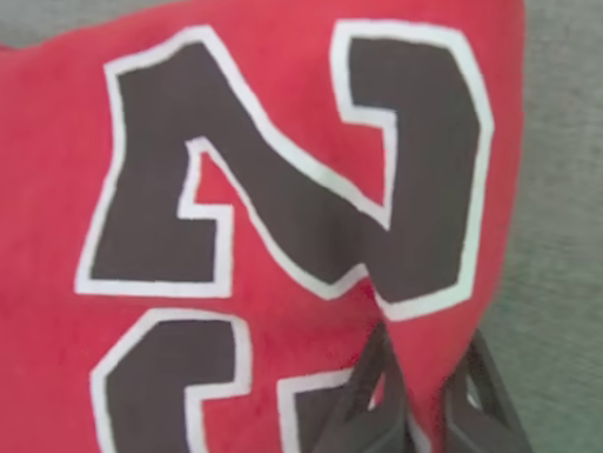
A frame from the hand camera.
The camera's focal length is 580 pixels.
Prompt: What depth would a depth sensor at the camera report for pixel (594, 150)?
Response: 4.9 inches

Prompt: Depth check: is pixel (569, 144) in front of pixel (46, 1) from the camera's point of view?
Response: yep

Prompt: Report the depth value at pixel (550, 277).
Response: 4.9 inches

